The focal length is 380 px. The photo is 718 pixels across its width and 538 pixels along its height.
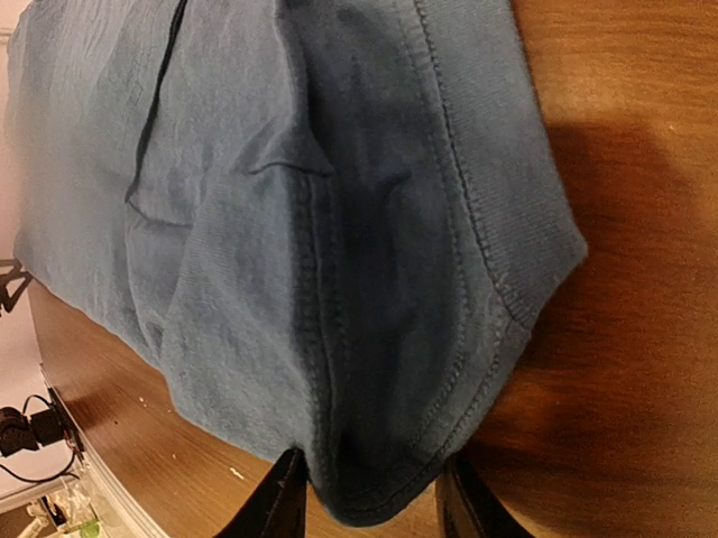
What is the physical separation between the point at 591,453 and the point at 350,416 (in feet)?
0.198

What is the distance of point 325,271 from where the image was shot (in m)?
0.083

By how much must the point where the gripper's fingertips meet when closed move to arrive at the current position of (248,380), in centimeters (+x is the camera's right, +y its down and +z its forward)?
(-3.2, -2.4, 0.3)

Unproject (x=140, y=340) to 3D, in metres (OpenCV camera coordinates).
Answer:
(-0.123, 0.040, 0.182)

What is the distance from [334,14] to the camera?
85 mm

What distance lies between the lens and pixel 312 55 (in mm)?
90

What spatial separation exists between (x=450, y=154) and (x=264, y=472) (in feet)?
0.472

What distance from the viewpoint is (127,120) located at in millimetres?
162

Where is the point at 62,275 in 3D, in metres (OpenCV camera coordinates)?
(-0.291, 0.008, 0.286)

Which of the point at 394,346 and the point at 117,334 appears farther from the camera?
the point at 117,334

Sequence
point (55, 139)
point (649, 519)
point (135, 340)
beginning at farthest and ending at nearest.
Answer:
point (55, 139) → point (135, 340) → point (649, 519)

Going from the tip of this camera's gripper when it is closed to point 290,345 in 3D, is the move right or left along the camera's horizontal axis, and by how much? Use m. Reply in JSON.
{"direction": "left", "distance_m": 0.018}

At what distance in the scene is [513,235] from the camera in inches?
2.94

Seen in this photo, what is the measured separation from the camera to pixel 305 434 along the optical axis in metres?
0.085

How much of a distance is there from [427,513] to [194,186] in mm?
139

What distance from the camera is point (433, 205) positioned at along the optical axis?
0.083 metres

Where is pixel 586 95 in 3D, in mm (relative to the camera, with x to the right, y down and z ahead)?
(45, -35, 63)

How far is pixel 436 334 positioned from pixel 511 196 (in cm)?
3.5

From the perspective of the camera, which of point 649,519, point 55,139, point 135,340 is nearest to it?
point 649,519

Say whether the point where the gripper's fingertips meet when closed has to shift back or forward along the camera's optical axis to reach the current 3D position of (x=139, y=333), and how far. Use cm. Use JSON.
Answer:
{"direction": "forward", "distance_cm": 8.9}

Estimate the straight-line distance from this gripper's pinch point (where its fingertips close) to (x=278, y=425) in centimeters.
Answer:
2.7

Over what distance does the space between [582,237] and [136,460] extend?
0.356 meters

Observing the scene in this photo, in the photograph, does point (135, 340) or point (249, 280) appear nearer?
point (249, 280)

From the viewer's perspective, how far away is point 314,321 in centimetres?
8.2

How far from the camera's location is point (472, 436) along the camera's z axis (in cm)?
8.9

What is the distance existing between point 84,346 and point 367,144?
0.350 meters
